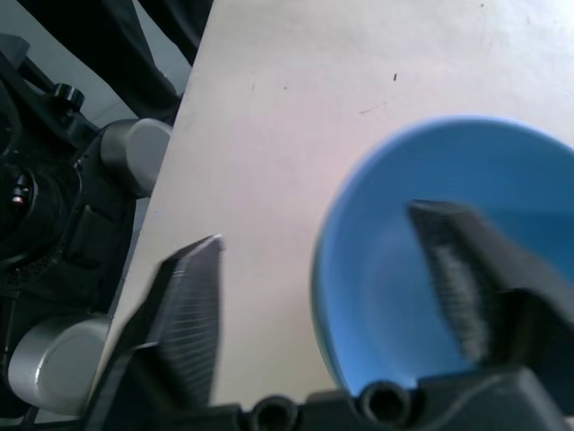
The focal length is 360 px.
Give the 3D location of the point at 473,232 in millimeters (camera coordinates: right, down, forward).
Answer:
(40, 3, 74)

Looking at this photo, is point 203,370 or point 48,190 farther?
point 48,190

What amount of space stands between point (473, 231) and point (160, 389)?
0.070 m

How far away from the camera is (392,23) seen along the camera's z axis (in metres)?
0.267

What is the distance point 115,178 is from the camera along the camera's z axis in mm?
430

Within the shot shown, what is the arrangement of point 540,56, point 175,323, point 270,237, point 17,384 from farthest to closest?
point 17,384 → point 540,56 → point 270,237 → point 175,323

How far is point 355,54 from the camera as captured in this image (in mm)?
253

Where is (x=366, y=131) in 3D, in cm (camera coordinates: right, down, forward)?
(5.3, -5.3, 22.5)

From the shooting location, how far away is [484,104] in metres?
0.232

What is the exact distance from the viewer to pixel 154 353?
63 millimetres

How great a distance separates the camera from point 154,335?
64mm

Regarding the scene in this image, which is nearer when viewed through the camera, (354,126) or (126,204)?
(354,126)

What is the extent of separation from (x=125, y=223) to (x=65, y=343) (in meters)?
0.148

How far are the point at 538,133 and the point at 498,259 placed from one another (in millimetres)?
89

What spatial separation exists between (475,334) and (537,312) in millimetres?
15

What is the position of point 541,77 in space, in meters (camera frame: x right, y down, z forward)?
(0.173, -0.092, 0.233)

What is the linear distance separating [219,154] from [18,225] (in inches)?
8.89

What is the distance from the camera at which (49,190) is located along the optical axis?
0.342m

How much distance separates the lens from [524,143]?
0.128m

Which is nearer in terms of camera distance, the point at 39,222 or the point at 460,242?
the point at 460,242

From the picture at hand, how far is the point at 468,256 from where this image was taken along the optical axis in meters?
0.073

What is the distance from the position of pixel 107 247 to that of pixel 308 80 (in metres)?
0.301

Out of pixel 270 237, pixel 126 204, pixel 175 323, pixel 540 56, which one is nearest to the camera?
pixel 175 323
